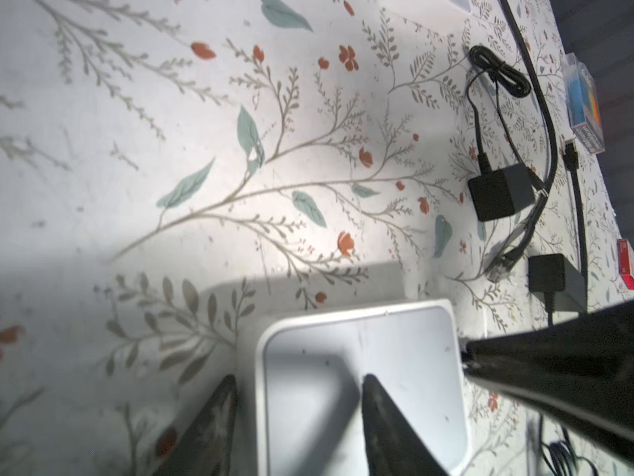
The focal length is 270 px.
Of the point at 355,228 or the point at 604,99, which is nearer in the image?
the point at 355,228

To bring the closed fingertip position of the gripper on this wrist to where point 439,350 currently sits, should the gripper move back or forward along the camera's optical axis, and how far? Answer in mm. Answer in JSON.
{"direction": "forward", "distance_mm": 33}

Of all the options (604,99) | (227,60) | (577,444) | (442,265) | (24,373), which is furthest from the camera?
(604,99)

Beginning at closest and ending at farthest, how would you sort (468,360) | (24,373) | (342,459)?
(24,373) < (342,459) < (468,360)

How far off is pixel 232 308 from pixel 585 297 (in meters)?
0.336

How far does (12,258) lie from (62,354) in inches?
1.13

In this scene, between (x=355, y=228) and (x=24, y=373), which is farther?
(x=355, y=228)

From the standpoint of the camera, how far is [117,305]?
81 millimetres

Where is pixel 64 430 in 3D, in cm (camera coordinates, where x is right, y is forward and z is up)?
(-7.0, 6.9, -5.0)

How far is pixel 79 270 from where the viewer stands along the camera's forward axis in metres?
0.077

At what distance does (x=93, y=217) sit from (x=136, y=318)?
0.110 ft

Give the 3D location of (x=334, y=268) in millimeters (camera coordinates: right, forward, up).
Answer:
(8, 134, -14)

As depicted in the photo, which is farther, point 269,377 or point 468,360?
point 468,360

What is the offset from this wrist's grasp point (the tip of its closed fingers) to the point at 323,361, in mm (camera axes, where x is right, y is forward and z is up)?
(10, 1, 10)

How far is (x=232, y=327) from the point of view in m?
0.101

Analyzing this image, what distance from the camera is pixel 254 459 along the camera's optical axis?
0.079 m

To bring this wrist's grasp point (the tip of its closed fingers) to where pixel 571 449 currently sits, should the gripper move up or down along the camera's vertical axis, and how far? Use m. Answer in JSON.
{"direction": "down", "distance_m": 0.124}

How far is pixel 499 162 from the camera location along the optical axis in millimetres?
274

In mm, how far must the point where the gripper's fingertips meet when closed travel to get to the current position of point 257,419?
17

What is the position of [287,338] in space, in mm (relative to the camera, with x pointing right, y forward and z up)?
(-10, 89, -31)

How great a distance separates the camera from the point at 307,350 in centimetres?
9.2

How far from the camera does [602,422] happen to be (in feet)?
0.351

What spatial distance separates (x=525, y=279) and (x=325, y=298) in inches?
9.22

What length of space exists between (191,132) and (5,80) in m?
0.053

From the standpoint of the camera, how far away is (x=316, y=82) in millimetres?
148

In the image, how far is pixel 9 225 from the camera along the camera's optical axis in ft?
0.227

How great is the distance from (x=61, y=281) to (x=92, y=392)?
3.2 centimetres
